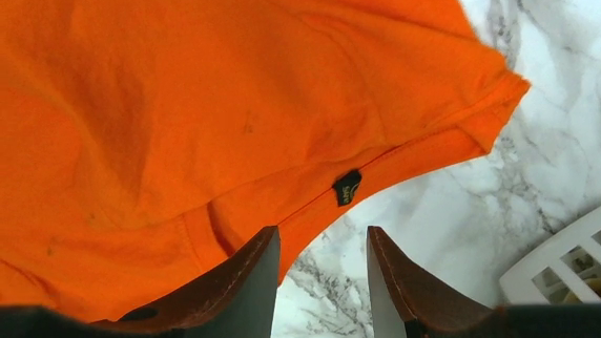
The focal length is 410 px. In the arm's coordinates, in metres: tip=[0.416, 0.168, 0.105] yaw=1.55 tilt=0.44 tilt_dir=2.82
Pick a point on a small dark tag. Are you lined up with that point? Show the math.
Small dark tag: at (347, 186)
Where the gripper would land: (306, 156)
Error right in the picture ≈ 0.021 m
Error up in the picture ≈ -0.019 m
Picture right, in the arm's axes = (cos(yaw), sin(yaw)) = (cos(1.55), sin(1.55)) = (0.021, 1.000)
Picture up, in the arm's axes = (-sin(yaw), cos(yaw)) = (-1.000, 0.021)
Move = error right * picture right + error up * picture up = 0.021 * (0.021, 1.000) + (-0.019) * (-1.000, 0.021) = (0.019, 0.021) m
New position = tip + move = (0.416, 0.168) + (0.019, 0.021) = (0.435, 0.189) m
Length of the move = sqrt(0.019^2 + 0.021^2) = 0.028 m
Lined up (within 0.02 m)? 0.028 >= 0.02, so no
